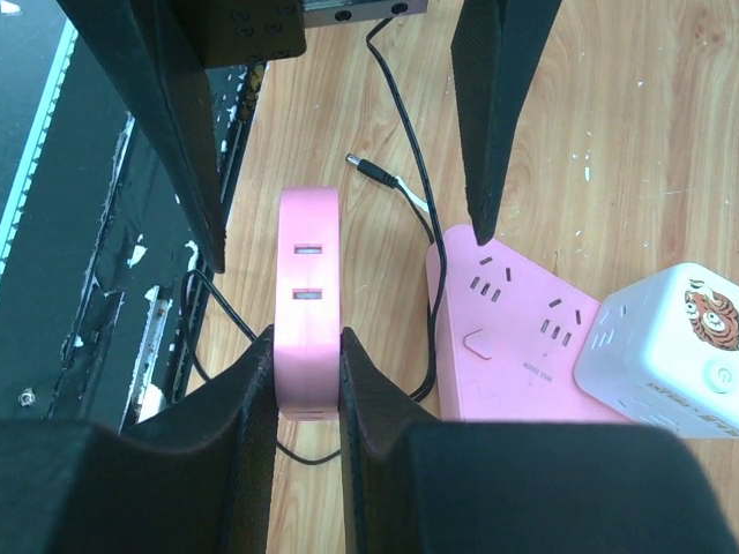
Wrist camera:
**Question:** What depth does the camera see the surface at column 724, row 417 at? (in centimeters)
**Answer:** 20.2 cm.

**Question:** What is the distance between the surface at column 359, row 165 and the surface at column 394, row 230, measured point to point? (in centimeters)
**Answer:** 4.5 cm.

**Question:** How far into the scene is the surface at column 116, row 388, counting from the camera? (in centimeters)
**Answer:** 28.2 cm.

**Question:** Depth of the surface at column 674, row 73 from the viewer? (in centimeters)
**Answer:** 32.7 cm.

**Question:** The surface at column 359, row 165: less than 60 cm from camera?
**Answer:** Yes.

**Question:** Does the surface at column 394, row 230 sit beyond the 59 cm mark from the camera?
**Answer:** No.

